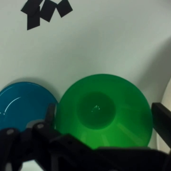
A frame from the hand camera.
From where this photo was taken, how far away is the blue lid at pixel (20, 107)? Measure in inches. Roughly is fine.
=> 9 in.
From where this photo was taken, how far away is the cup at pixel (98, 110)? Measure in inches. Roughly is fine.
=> 6 in.
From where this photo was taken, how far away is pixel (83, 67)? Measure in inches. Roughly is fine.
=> 9 in.
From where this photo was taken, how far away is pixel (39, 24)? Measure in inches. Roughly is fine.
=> 9 in.
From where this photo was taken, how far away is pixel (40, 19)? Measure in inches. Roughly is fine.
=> 9 in.
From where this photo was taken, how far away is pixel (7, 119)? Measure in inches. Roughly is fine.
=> 9 in.
